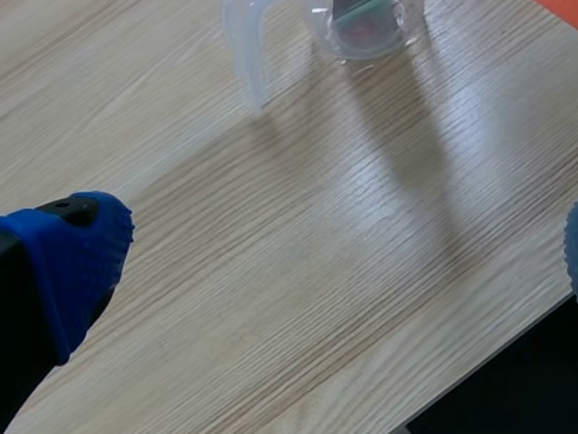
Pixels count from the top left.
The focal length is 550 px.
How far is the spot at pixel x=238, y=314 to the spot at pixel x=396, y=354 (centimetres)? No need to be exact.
Approximately 9 cm
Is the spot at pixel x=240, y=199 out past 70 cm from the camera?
No
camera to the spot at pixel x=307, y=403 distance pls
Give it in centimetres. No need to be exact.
Approximately 27 cm
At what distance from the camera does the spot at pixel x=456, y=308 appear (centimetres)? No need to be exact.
Approximately 27 cm
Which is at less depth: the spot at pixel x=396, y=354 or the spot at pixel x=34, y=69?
The spot at pixel x=396, y=354
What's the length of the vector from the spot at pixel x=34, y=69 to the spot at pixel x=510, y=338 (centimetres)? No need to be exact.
Approximately 39 cm
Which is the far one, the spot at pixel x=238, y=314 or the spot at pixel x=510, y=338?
The spot at pixel x=238, y=314
